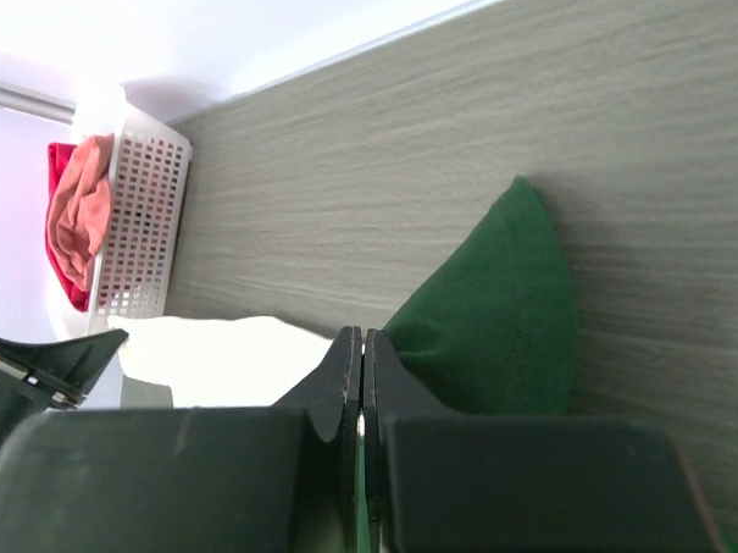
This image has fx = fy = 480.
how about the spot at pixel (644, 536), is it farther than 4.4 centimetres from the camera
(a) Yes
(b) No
b
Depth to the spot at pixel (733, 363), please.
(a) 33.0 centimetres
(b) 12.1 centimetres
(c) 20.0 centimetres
c
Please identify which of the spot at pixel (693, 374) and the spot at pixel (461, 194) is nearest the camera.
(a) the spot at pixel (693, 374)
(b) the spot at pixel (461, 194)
a
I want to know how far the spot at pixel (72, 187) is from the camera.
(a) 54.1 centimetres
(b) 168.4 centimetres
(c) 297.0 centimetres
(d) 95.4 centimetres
a
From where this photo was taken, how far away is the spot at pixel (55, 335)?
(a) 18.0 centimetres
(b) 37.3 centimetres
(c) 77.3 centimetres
c
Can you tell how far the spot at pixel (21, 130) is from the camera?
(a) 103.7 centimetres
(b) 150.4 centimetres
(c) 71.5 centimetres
c
